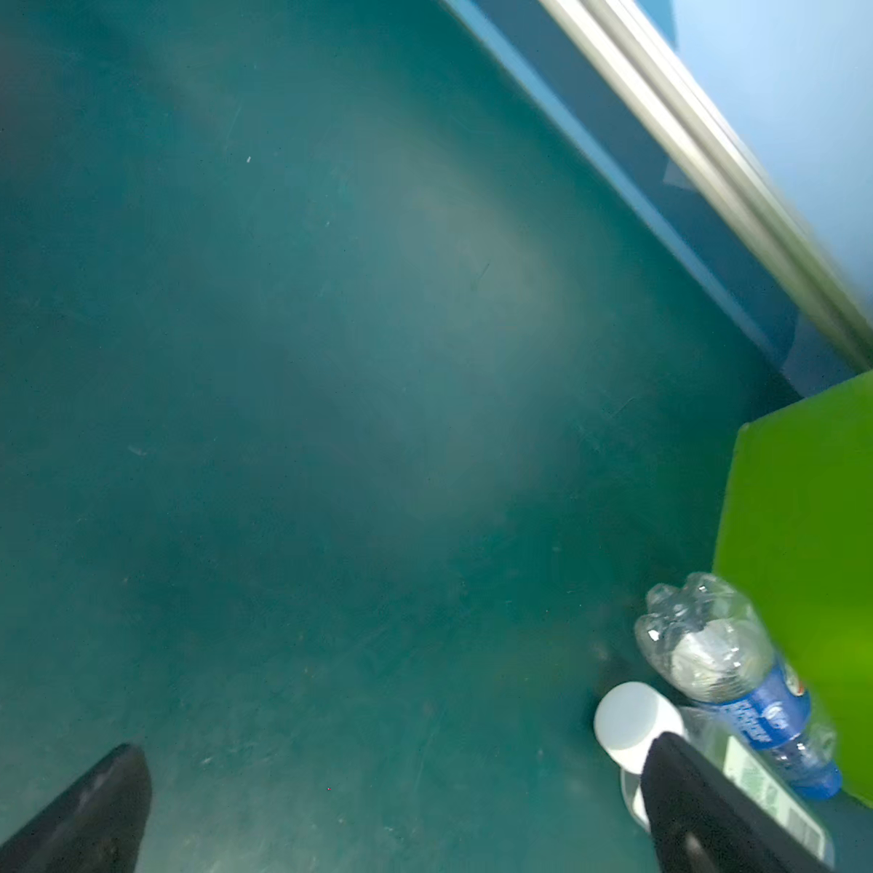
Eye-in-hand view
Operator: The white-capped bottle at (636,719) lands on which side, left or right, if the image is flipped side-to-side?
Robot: left
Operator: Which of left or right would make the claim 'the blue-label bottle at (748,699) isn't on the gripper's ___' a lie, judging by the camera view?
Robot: right
